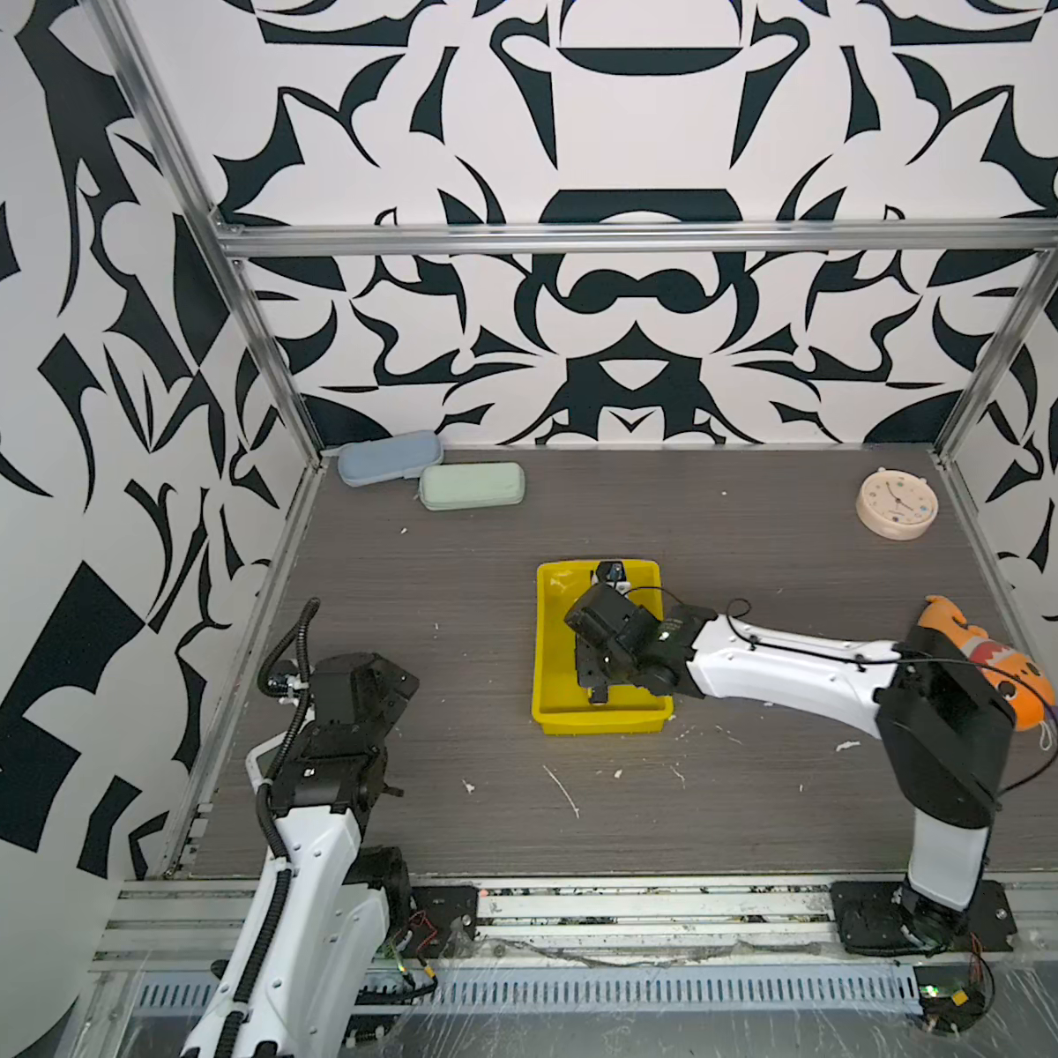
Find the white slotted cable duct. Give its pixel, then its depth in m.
(775, 989), 0.714 m
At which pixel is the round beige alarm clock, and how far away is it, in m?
(892, 504), 1.124 m
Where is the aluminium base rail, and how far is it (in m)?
(146, 927), 0.767 m
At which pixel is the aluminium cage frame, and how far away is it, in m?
(1057, 235), 0.944 m
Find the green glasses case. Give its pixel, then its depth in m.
(484, 484), 1.145 m
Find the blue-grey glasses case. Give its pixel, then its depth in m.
(360, 463), 1.183 m
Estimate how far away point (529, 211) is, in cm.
94.2
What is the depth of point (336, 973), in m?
0.550
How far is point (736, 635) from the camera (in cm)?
60.0
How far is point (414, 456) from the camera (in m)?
1.182
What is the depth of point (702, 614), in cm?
64.0
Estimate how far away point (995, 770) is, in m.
0.488
